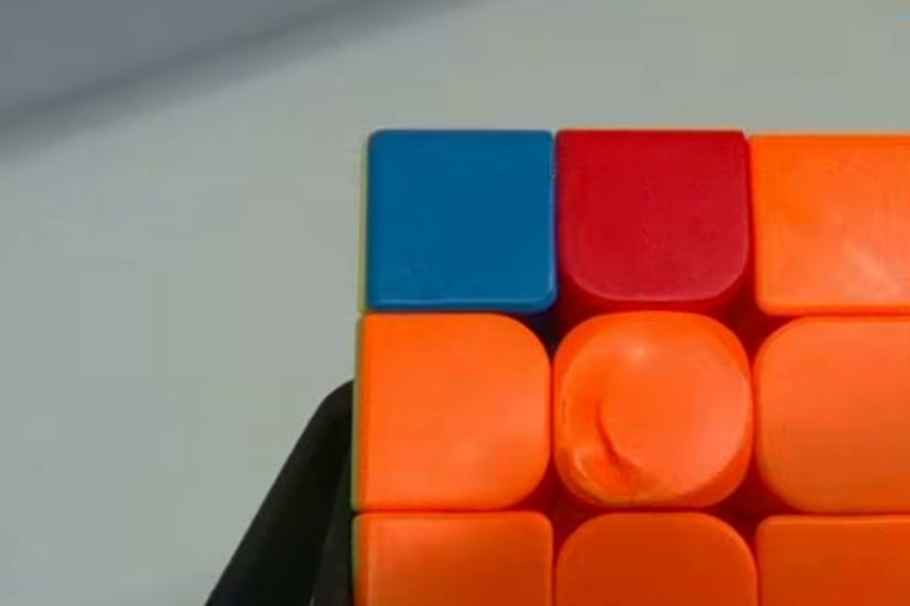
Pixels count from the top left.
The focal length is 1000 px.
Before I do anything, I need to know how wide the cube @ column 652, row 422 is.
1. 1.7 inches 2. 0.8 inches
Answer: 2
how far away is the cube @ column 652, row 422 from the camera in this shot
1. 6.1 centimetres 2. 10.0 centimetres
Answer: 2
